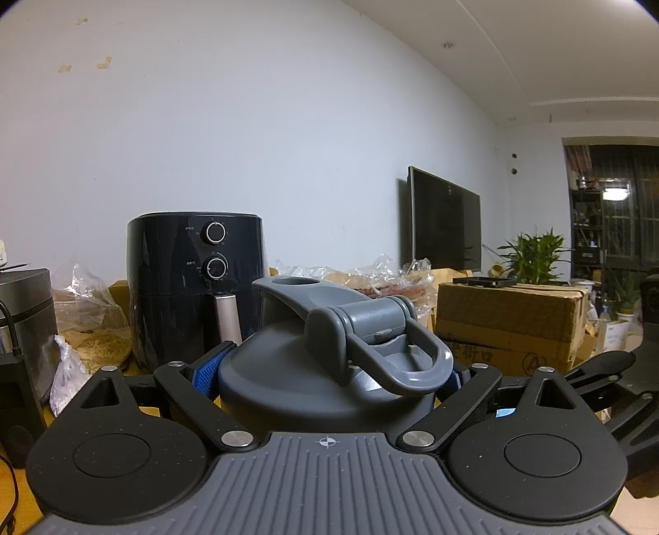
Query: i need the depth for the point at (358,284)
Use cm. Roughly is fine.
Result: The camera is 60 centimeters from the point at (358,284).
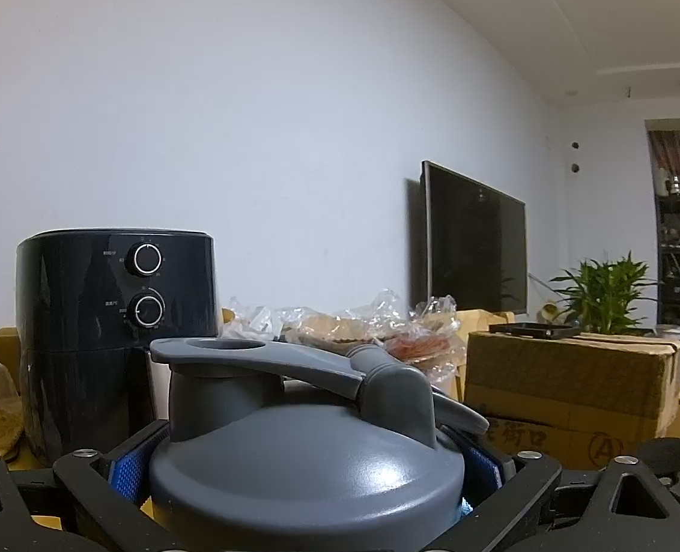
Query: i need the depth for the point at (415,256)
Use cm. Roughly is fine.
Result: The camera is 163 centimeters from the point at (415,256).
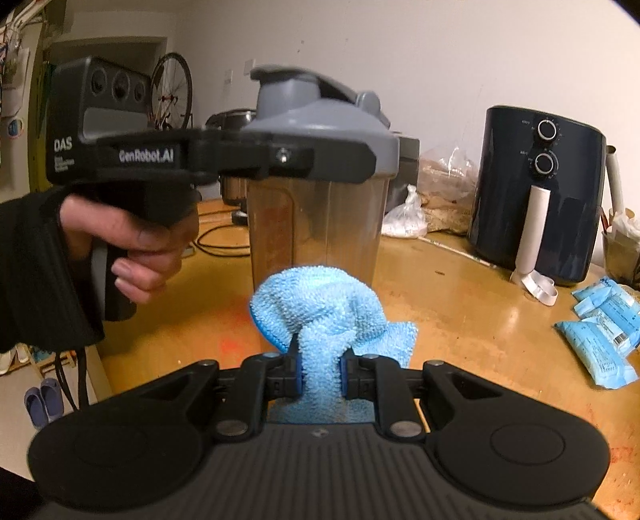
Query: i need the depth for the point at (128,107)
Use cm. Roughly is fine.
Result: The camera is 15 centimeters from the point at (128,107).
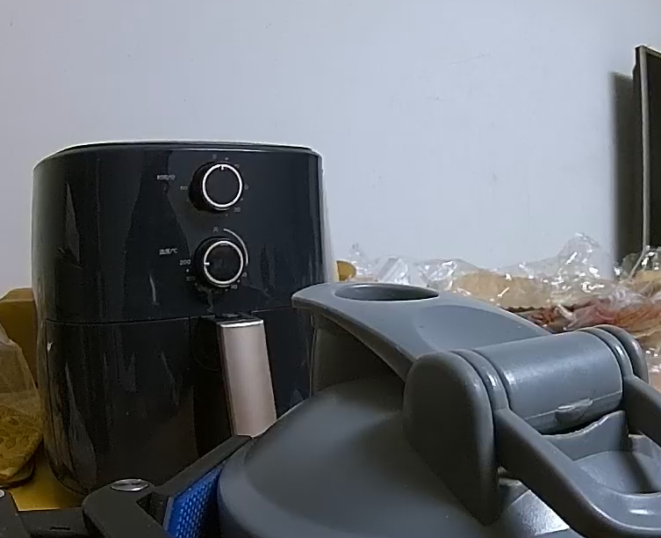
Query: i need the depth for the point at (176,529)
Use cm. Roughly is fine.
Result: The camera is 10 centimeters from the point at (176,529).
